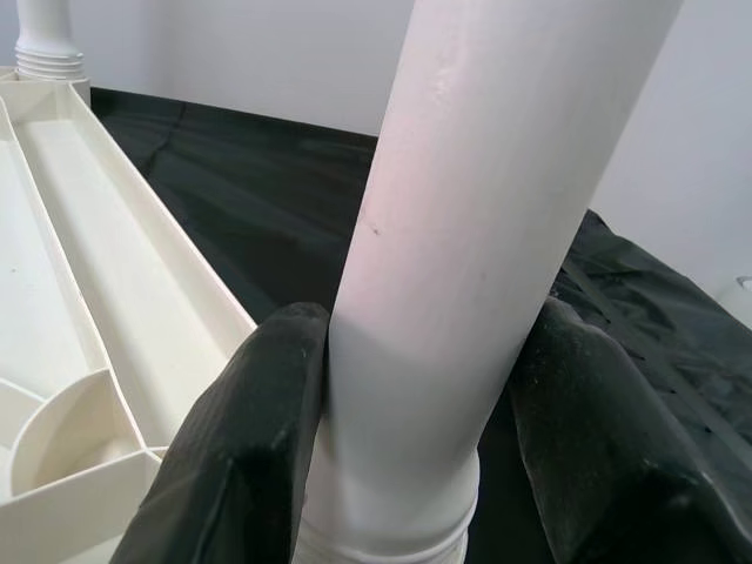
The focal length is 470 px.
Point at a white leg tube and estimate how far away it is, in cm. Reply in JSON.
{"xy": [515, 93], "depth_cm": 6.0}
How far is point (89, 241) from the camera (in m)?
0.253
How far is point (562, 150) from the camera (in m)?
0.063
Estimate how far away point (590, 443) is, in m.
0.061
